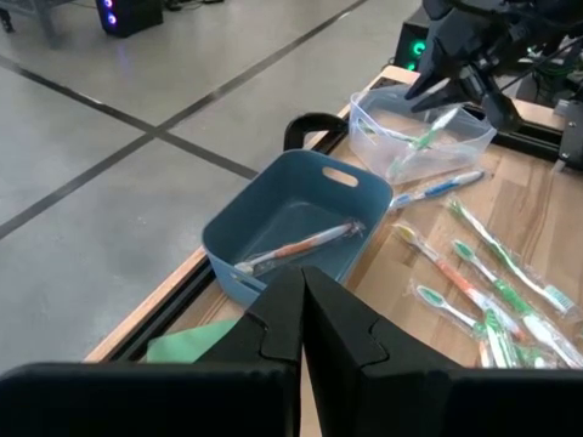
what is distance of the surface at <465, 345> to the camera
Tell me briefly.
40 centimeters.
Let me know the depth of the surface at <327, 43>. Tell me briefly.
The surface at <327, 43> sits about 312 centimeters away.
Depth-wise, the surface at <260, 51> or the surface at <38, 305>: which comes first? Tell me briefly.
The surface at <38, 305>, I think.
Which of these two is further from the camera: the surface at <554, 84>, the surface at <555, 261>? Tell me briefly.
The surface at <554, 84> is the more distant one.
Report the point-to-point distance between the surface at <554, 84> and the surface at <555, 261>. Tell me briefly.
245 centimeters or so.
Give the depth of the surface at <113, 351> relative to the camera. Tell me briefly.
Somewhere near 35 centimeters.
